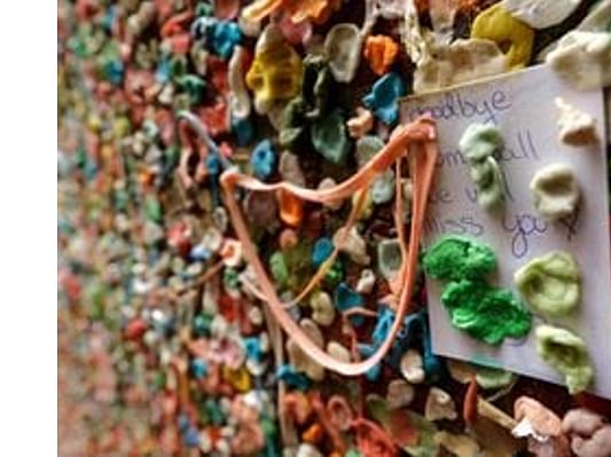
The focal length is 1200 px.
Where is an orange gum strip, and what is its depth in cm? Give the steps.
Pixel: (337, 194)
Opposite edges: (282, 327), (422, 118)
Size in the image = sqrt((422 - 282)**2 + (327 - 118)**2) = 252 px
Real size ~ 12.3 cm
Distance from the camera = focal length * real size / size in the image = 1200 * 12.3 / 252 = 58.6 cm
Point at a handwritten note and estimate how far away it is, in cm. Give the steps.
Pixel: (519, 213)
Opposite edges: (494, 78), (558, 383)
Size in the image = sqrt((558 - 494)**2 + (383 - 78)**2) = 312 px
Real size ~ 13.7 cm
Distance from the camera = focal length * real size / size in the image = 1200 * 13.7 / 312 = 52.7 cm
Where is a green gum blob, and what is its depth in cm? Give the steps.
Pixel: (485, 310)
Opposite edges: (443, 292), (529, 329)
Size in the image = sqrt((529 - 443)**2 + (329 - 292)**2) = 94 px
Real size ~ 4.3 cm
Distance from the camera = focal length * real size / size in the image = 1200 * 4.3 / 94 = 54.9 cm
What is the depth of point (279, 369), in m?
0.689
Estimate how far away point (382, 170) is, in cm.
58.9
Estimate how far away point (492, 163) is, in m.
0.533
